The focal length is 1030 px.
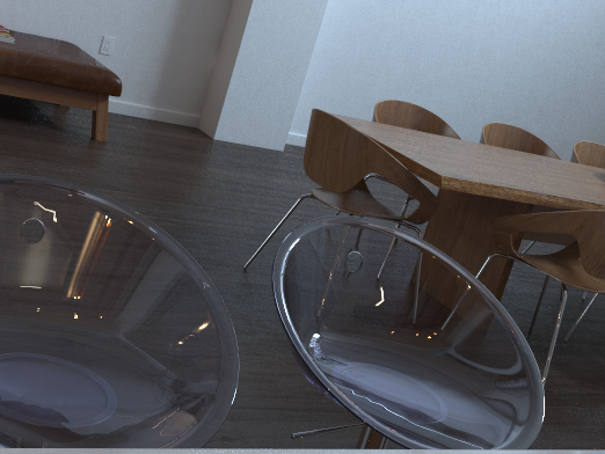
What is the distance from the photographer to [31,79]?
5.94 m

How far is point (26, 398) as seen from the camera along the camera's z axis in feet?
4.57

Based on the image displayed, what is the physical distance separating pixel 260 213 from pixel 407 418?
4128 mm

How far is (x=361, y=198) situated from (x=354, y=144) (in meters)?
0.54

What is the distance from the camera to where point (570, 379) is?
469 centimetres

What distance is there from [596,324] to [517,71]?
12.5ft

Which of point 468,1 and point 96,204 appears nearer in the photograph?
point 96,204

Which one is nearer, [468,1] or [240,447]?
[240,447]

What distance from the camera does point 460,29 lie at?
27.9 ft

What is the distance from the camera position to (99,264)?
1605 mm

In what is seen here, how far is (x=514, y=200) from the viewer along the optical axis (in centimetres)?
446

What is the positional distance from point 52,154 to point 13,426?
4.55 m

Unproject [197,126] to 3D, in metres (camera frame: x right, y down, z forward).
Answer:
(-0.78, -0.75, 7.63)

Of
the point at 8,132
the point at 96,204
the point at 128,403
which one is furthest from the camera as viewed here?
the point at 8,132

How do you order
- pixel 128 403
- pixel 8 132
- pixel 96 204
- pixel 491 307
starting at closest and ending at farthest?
pixel 128 403, pixel 96 204, pixel 491 307, pixel 8 132

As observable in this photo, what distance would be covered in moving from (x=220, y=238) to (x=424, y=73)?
388 cm

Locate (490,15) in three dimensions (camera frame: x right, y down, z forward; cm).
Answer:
(158, -177, 860)

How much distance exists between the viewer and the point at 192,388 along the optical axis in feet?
4.87

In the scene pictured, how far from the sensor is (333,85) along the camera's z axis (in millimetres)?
8091

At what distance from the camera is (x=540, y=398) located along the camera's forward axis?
1811mm

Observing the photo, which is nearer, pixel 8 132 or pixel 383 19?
pixel 8 132

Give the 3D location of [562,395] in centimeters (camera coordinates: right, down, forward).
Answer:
(109, 70, 445)

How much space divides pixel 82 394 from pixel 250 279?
10.5ft
